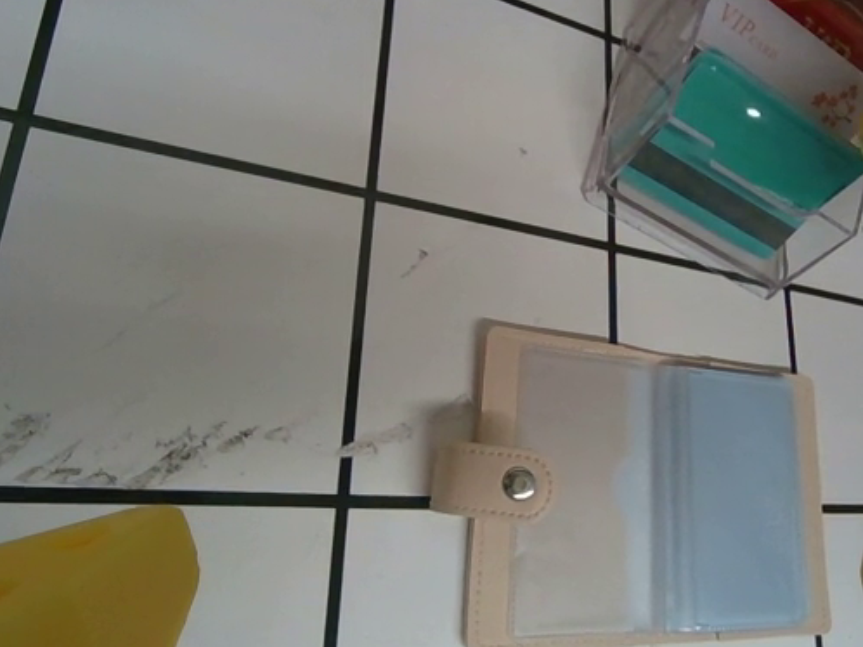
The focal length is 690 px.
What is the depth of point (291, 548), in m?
0.194
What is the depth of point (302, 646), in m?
0.189
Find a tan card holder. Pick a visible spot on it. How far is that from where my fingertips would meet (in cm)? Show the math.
Where the fingertips would meet: at (530, 540), depth ≈ 9.4 cm
Tan card holder: at (645, 503), depth ≈ 24.5 cm
Ahead = object depth - fingertip depth = 24.5 - 9.4 = 15.1 cm
Right of the fingertips ≈ 4.4 cm
Down from the fingertips ≈ 4.2 cm
Total distance = √(ahead² + right² + down²) = √(15.1² + 4.4² + 4.2²) = 16.3 cm
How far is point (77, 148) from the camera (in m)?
0.193
